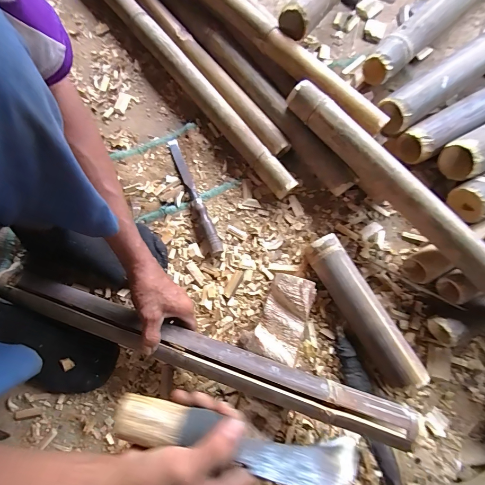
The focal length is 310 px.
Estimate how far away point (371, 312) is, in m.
0.493
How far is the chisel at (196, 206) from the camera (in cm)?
57.8
